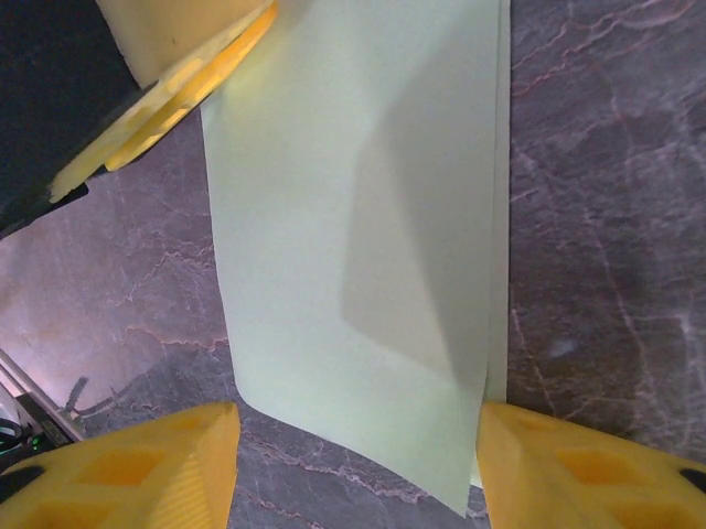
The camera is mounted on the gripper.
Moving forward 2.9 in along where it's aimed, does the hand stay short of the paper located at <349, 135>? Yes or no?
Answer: No.
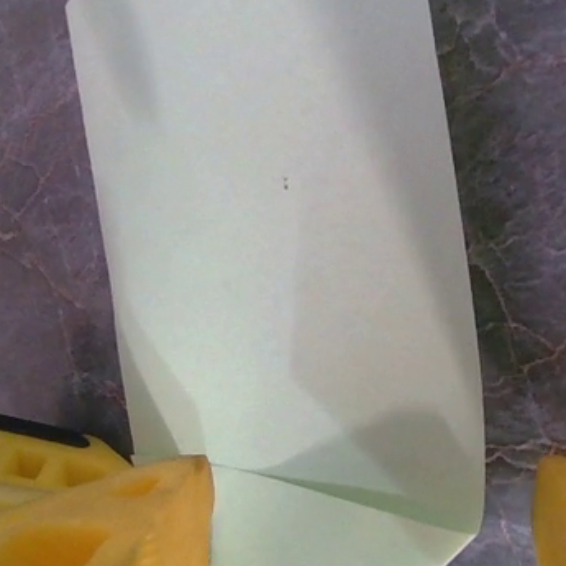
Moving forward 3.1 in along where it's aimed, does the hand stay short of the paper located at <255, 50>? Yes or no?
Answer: No.
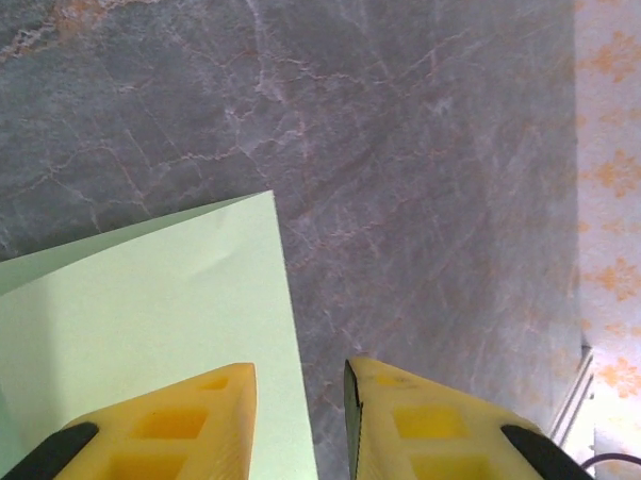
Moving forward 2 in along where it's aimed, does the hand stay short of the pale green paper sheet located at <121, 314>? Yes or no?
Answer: No.
